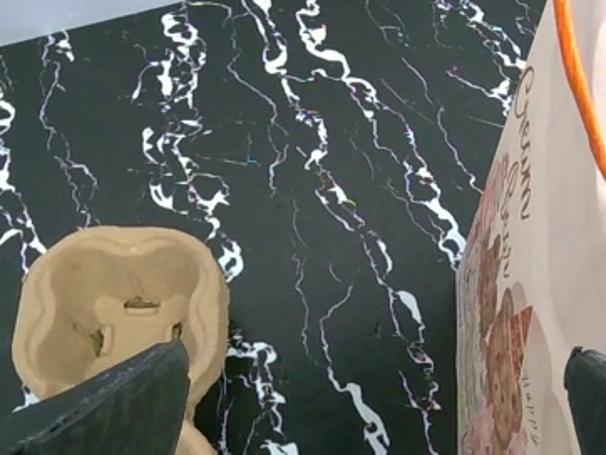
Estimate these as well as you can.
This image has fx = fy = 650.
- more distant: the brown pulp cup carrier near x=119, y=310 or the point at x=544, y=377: The brown pulp cup carrier near x=119, y=310.
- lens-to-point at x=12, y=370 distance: 42.4 cm.
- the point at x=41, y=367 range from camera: 35.0 cm.
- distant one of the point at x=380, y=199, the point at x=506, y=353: The point at x=380, y=199.
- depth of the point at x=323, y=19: 57.7 cm.
